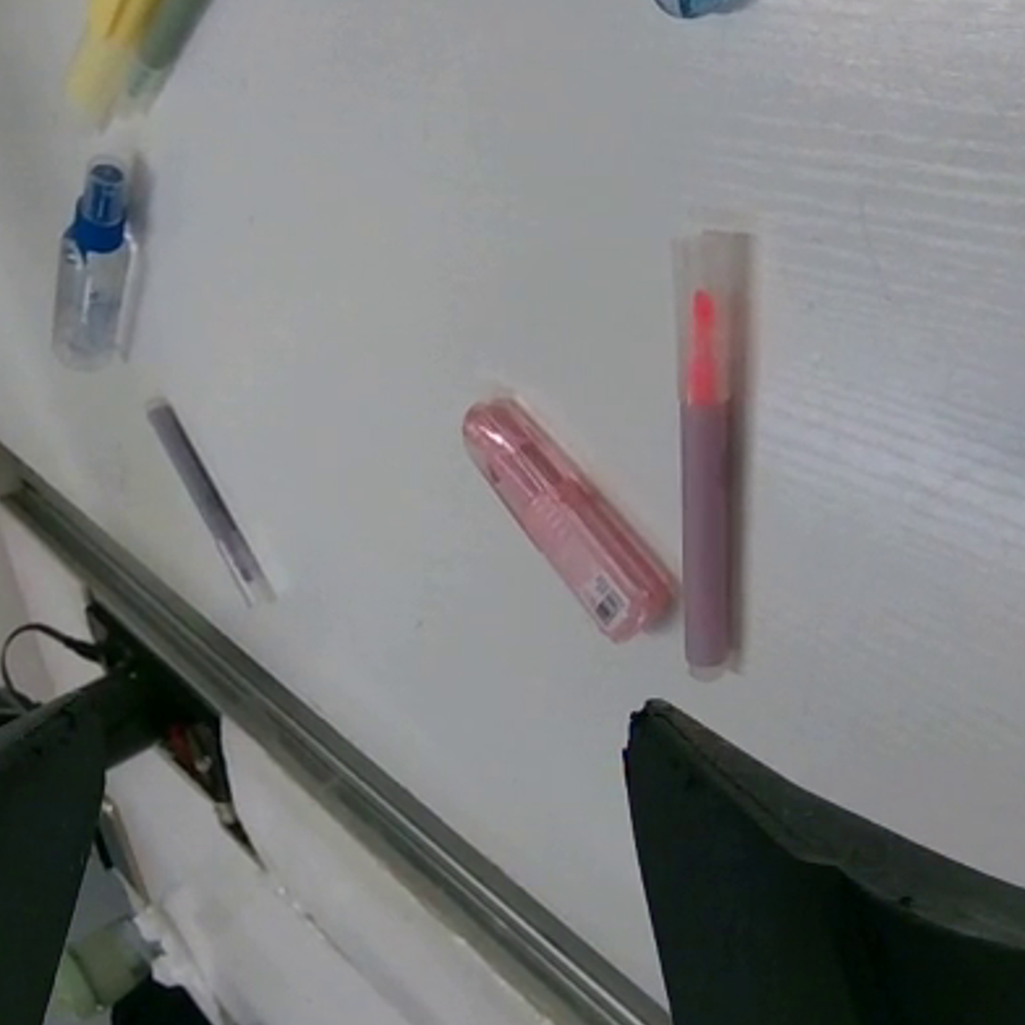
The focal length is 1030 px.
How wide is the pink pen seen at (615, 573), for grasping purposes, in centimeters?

2.5 cm

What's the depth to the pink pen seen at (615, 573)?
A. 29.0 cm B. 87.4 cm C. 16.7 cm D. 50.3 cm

A

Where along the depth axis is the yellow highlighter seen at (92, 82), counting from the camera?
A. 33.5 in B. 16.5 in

B

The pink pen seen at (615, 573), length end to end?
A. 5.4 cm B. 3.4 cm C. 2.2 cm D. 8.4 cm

D

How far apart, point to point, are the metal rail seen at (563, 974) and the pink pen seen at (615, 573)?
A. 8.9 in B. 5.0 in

A

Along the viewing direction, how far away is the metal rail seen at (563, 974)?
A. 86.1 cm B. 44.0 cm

B

